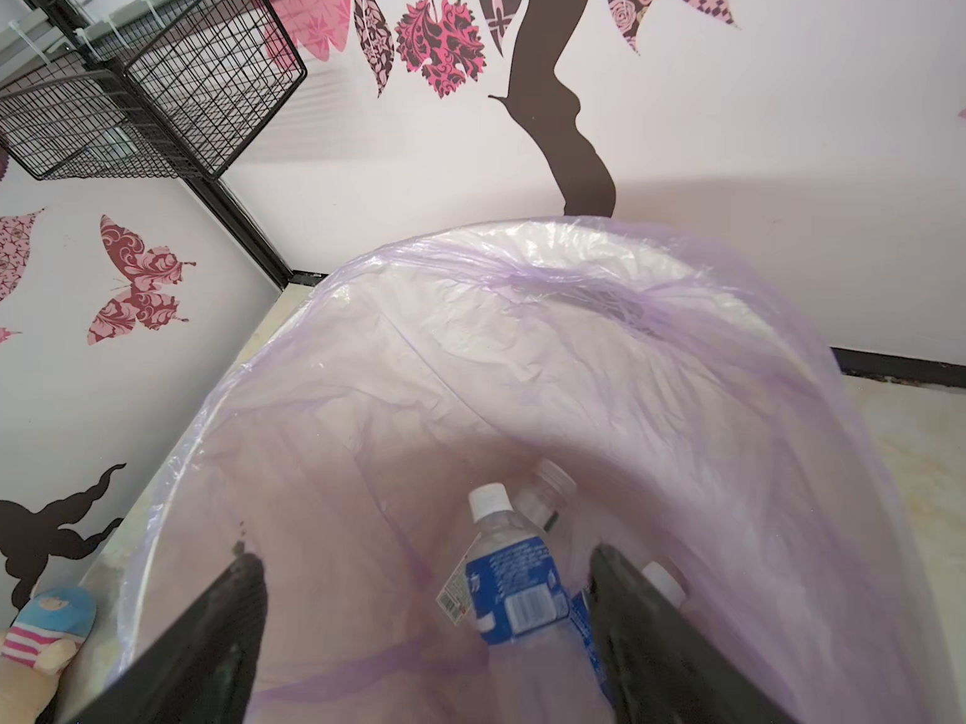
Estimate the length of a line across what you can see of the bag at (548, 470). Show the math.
Physical size: about 27.2 cm
Edges: (162, 469), (887, 471)
Apparent size = sqrt((887 - 162)^2 + (471 - 469)^2) = 725 px
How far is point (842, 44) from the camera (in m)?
0.267
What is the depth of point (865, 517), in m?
0.113
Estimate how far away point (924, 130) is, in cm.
28.3
